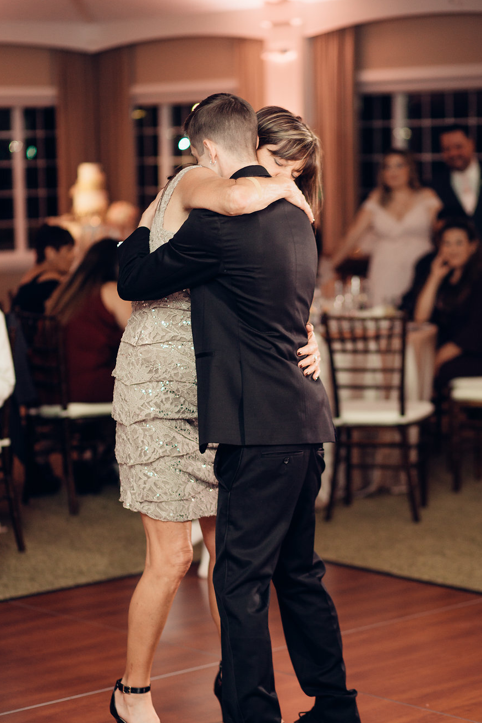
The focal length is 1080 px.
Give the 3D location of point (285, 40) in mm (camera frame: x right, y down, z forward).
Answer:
(433, -3103, 10541)

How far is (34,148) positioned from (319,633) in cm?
1092

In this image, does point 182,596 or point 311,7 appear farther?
point 311,7

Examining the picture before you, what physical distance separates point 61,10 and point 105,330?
6924 mm

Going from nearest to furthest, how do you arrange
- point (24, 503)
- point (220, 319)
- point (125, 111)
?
point (220, 319)
point (24, 503)
point (125, 111)

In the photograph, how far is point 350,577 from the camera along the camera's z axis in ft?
13.7

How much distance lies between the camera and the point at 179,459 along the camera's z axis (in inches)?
98.8

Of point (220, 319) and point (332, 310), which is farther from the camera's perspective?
point (332, 310)

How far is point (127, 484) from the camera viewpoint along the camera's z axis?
2.54 meters

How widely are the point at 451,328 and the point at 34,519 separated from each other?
2633mm

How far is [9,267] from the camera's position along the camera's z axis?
12.3 metres

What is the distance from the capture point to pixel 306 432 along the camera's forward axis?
7.67 feet

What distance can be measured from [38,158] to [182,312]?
10.7 meters

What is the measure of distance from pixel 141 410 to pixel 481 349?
3953 mm

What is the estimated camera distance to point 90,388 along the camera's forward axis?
5410 mm

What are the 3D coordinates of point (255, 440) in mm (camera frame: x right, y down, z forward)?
(31, 166, 2281)

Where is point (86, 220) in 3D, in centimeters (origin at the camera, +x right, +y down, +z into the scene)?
(-161, -146, 1126)

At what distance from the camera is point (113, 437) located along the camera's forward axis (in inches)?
220

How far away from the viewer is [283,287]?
2.29 metres

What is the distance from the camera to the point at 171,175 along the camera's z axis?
2.52 metres

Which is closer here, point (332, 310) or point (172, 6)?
point (332, 310)

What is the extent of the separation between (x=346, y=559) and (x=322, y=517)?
2.55ft

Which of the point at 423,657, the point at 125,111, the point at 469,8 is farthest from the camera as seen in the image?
the point at 125,111
